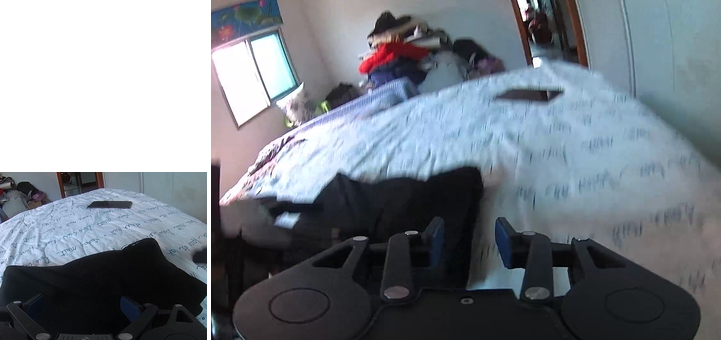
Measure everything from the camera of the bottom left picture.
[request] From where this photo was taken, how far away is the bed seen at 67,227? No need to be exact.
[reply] It's about 37 centimetres away.
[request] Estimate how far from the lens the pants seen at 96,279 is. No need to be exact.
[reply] Close to 17 centimetres.
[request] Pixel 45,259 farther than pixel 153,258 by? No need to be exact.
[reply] It's 7 centimetres farther away.
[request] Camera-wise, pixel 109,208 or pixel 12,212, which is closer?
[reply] It looks like pixel 109,208 is nearer.
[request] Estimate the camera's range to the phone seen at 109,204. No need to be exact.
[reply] It's roughly 47 centimetres from the lens.
